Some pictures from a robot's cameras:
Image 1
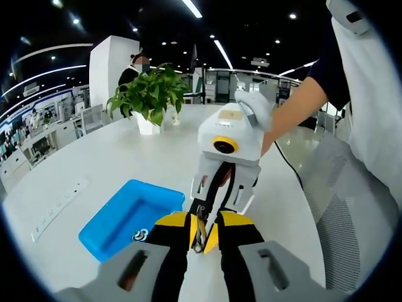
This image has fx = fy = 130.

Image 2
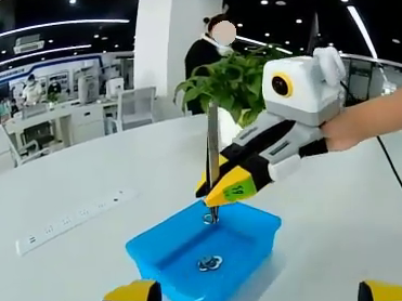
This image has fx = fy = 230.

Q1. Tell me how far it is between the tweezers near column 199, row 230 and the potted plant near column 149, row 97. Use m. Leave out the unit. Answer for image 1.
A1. 0.52

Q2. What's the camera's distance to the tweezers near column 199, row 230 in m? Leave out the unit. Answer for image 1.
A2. 0.14

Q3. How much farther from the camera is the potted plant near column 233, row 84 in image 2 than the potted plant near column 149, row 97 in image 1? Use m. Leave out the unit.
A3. 0.14

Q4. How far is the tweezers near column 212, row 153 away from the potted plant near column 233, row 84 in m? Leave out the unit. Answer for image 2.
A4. 0.48

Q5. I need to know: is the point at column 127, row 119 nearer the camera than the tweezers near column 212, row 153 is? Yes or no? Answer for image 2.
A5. No.

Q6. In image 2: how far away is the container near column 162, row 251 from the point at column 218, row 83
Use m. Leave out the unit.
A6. 0.52

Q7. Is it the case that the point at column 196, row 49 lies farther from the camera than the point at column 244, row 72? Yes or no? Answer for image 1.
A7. No.

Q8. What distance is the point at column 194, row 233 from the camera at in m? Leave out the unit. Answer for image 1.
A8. 0.14

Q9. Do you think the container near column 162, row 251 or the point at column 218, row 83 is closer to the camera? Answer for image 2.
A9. container near column 162, row 251

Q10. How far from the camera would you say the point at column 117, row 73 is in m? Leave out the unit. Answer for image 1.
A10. 2.31

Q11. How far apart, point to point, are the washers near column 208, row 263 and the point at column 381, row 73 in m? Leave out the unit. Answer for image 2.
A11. 6.18

